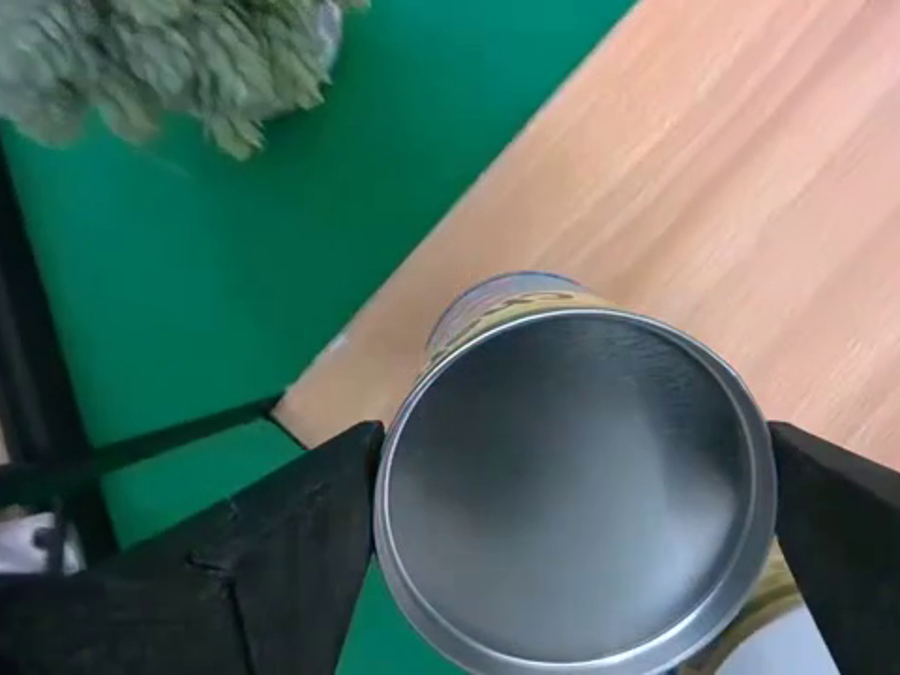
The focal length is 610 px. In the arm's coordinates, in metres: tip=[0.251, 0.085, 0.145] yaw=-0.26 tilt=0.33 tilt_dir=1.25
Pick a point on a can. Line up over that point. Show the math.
Can: at (578, 475)
Spot straight below the gripper: (575, 448)
Error right in the picture ~ 0.000 m
Error up in the picture ~ -0.003 m
Picture right, in the arm's axes = (cos(yaw), sin(yaw)) = (cos(-0.26), sin(-0.26)) = (0.966, -0.257)
Picture up, in the arm's axes = (-sin(yaw), cos(yaw)) = (0.257, 0.966)
Move = error right * picture right + error up * picture up = 0.000 * (0.966, -0.257) + (-0.003) * (0.257, 0.966) = (-0.001, -0.003) m
New position = tip + move = (0.251, 0.085) + (-0.001, -0.003) = (0.250, 0.082) m
Distance to move = sqrt((-0.001)**2 + (-0.003)**2) = 0.003 m
Lined up to begin with (within 0.02 m)? 0.003 < 0.02, so yes
